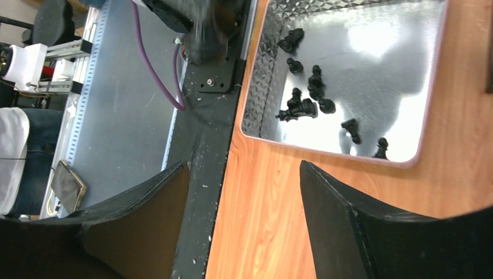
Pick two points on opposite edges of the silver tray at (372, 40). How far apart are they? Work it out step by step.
True span ≈ 18.2 cm
Edges: (256, 53), (432, 85)
Apparent span = √((432 − 256)² + (85 − 53)²) = 179 px
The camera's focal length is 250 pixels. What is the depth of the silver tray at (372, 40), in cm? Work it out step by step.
Depth = focal length × true span ÷ apparent span = 250 × 18.2 ÷ 179 = 25.4 cm
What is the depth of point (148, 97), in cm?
47.1
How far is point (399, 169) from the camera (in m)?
0.234
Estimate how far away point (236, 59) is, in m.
0.361
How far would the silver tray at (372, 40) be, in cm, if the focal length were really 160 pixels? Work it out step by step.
Depth = focal length × true span ÷ apparent span = 160 × 18.2 ÷ 179 = 16.3 cm
